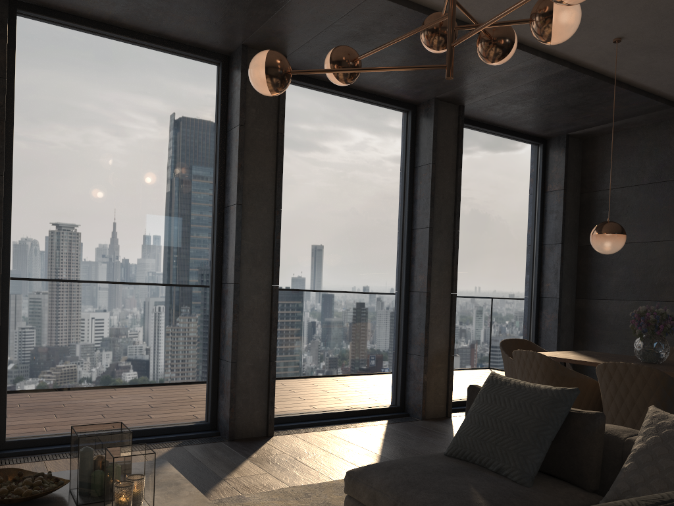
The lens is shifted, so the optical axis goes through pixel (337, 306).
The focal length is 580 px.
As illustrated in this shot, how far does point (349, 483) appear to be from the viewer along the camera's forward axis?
106 inches

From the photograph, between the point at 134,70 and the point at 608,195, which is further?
the point at 608,195

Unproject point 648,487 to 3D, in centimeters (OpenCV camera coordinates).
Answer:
(113, 66, 212)

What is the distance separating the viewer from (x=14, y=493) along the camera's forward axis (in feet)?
7.01

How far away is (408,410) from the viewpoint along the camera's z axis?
221 inches

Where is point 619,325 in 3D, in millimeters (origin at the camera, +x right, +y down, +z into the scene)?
(3002, 200, 6186)

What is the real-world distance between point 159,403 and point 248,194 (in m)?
1.74

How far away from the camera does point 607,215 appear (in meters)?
6.32

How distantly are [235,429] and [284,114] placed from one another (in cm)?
249

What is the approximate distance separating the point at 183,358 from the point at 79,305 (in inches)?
33.8

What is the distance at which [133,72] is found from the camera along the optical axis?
14.0ft

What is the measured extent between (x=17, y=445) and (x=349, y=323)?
279 cm

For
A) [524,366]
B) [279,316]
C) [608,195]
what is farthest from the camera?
[608,195]

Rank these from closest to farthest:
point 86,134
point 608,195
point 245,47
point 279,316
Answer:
point 86,134 → point 245,47 → point 279,316 → point 608,195

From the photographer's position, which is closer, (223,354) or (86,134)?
(86,134)

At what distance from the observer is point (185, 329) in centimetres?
453

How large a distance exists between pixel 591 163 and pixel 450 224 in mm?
2140

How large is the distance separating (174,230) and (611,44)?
3.53m

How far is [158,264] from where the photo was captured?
14.4 feet

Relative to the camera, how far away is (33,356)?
13.1ft

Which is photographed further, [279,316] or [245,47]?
[279,316]

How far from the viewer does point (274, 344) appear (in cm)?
461

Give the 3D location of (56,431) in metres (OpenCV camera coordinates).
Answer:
(-1.97, 0.88, 4.07)
